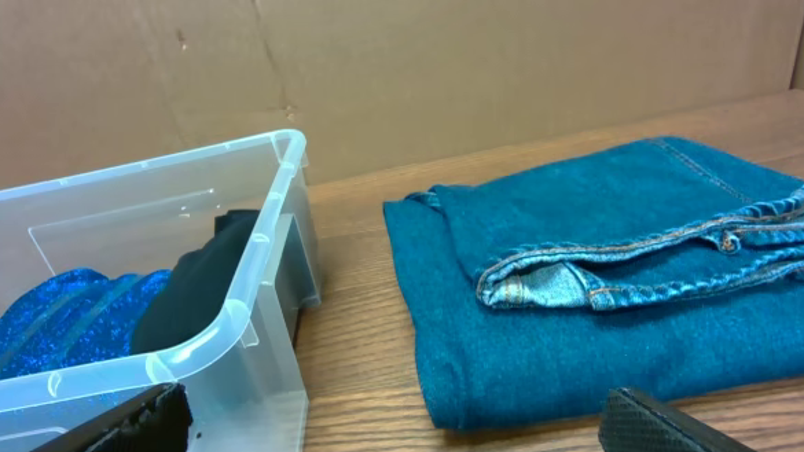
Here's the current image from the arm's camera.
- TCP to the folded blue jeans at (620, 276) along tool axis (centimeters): 18
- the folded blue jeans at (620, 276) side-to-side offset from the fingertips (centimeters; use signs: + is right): +14
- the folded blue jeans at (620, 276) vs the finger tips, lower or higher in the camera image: higher
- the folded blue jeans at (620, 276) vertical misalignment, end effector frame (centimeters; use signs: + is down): +7
